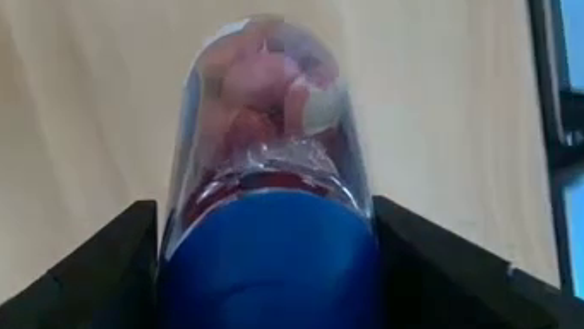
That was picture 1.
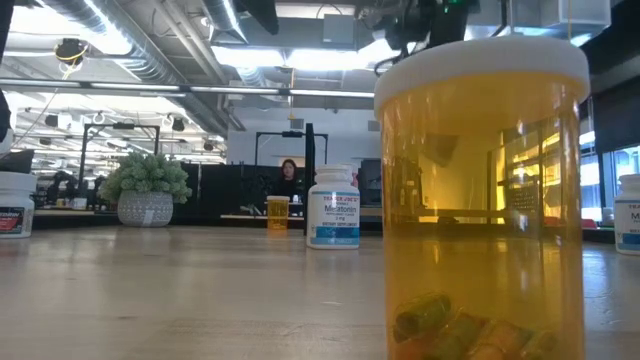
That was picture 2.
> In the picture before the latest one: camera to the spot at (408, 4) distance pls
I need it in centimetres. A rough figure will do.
The spot at (408, 4) sits about 25 centimeters away.
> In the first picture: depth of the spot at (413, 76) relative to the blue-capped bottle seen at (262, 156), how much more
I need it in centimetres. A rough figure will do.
16 centimeters more distance.
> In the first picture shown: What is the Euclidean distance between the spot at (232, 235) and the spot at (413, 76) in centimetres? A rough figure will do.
Close to 19 centimeters.
